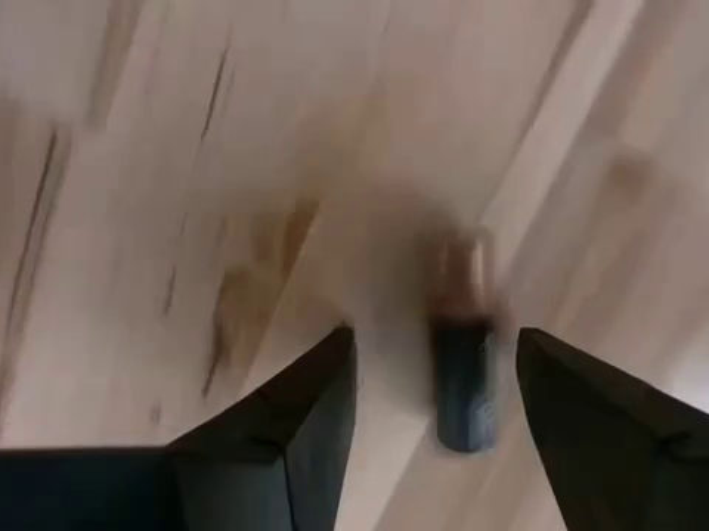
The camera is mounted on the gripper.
Estimate the distance that separates pixel 353,491 and pixel 399,44. In meters, please. -> 0.103 m
Tell me how far into the scene pixel 650,356 sits, measured from the camera. In meters, please. -> 0.112 m
How do pixel 609,46 and pixel 353,491 compare, which is closer to the camera? -> pixel 609,46
Any idea how far pixel 650,356 is from pixel 609,46 in meters? -> 0.074 m
Pixel 463,75 is how far from the camera in meters? -> 0.096 m
Range to pixel 696,298 in meters? -> 0.109 m
